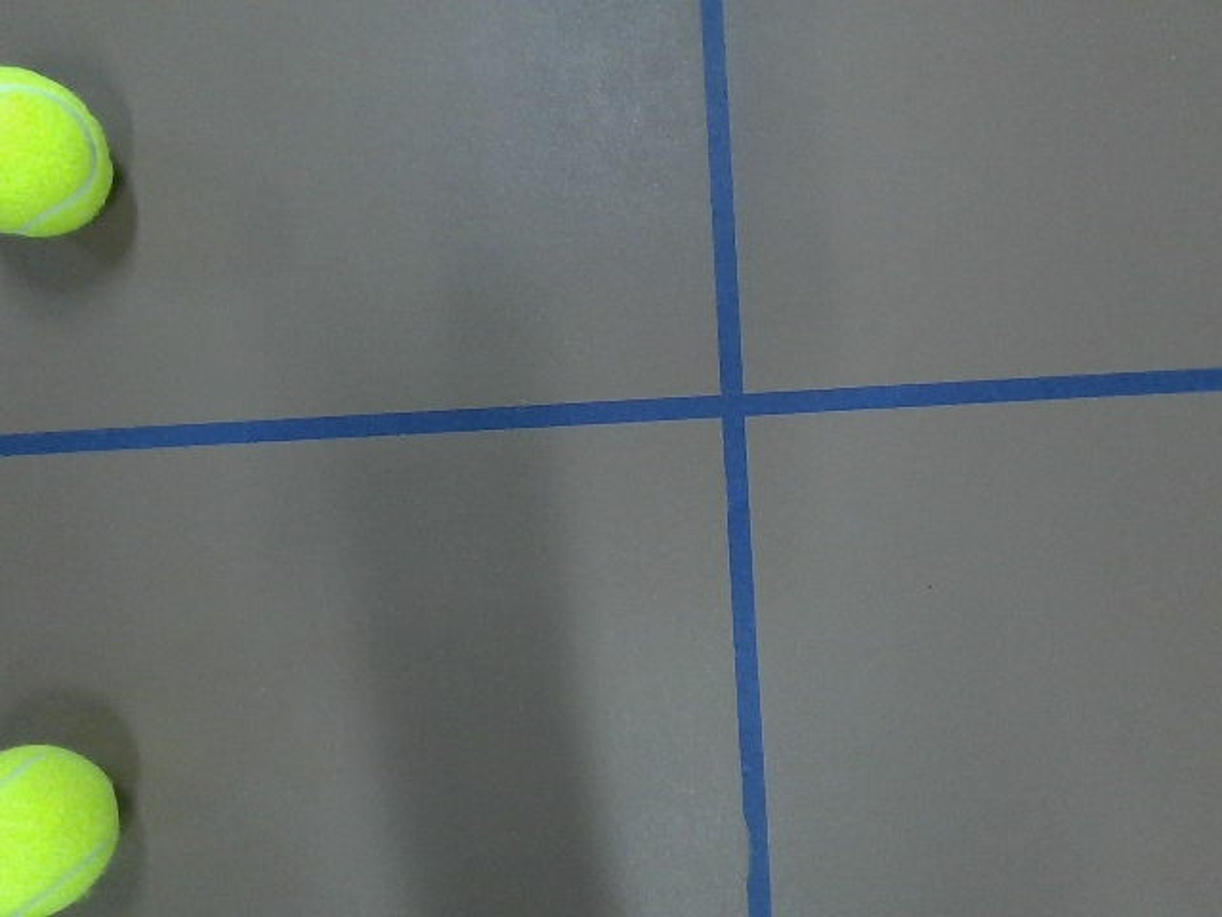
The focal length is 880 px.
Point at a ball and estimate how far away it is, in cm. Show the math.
Pixel: (58, 172)
Edge pixels: (56, 83), (56, 234)
Size in the image = 234 - 83 = 151 px
True size ~ 6.1 cm
Depth = focal length * true size / size in the image = 880 * 6.1 / 151 = 35.5 cm
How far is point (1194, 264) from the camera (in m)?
0.386
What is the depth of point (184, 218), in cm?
40.4
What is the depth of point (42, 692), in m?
0.399
